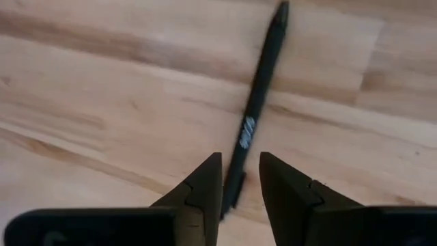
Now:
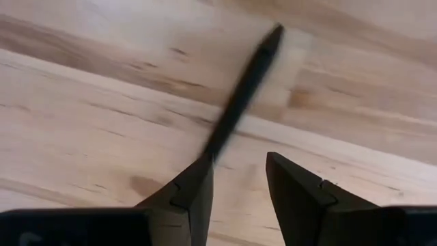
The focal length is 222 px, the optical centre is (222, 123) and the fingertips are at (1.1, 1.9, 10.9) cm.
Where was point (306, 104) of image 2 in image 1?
[382, 87]
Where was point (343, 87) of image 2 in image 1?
[422, 66]
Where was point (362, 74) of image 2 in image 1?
out of view
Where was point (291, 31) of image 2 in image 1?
[361, 19]
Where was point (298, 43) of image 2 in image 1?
[370, 29]
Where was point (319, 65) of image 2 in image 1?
[393, 48]
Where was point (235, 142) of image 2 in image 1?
[298, 126]
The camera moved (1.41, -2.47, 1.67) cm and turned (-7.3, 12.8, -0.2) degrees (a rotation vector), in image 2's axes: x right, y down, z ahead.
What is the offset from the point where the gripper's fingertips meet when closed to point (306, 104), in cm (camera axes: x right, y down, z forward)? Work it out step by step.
Same point in image 1: (382, 87)
Lens distortion: small
Corrected for the turn = (382, 87) rotated by (7.3, -12.8, 0.2) degrees = (319, 64)
Disparity in y = 64 − 104 = -40 px
Pixels from centre = 64 − 123 = -59 px
Depth = (focal length × move down − pixels from centre × move ahead) / disparity = (222 × (-2.47) − (-59) × 1.67) / (-40) = (-548.34 − (-98.53)) / (-40) = -449.81 / (-40) = 11.2 cm
Right of the camera = (x − centre x) × depth / focal length = (306 − 222) × 11.2 / 222 = 4.2 cm
Down from the camera = (y − centre y) × depth / focal length = (104 − 123) × 11.2 / 222 = -1.0 cm
Offset = (right, down, depth) − fingertips = (4.2, -1.0, 11.2) − (1.1, 1.9, 10.9) = (3.1, -2.9, 0.3) cm
Is that point where the fingertips would close? no
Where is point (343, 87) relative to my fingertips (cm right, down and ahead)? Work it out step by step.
Same point in image 1: (422, 66)
Lens distortion: small
Corrected for the turn = (422, 66) rotated by (7.3, -12.8, 0.2) degrees = (352, 47)
Disparity in y = 47 − 87 = -40 px
Pixels from centre = 47 − 123 = -76 px
Depth = (focal length × move down − pixels from centre × move ahead) / disparity = (222 × (-2.47) − (-76) × 1.67) / (-40) = (-548.34 − (-126.92)) / (-40) = -421.42 / (-40) = 10.5 cm
Right of the camera = (x − centre x) × depth / focal length = (343 − 222) × 10.5 / 222 = 5.7 cm
Down from the camera = (y − centre y) × depth / focal length = (87 − 123) × 10.5 / 222 = -1.7 cm
Offset = (right, down, depth) − fingertips = (5.7, -1.7, 10.5) − (1.1, 1.9, 10.9) = (4.6, -3.6, -0.4) cm
Is that point where the fingertips would close? no
